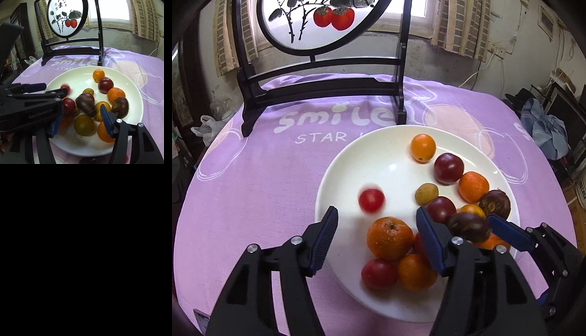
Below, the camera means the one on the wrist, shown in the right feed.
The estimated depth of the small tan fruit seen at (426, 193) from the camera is 169 mm.
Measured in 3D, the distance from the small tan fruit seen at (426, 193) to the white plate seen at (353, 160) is 98 mm.
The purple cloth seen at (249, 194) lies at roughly 177 mm from the camera.
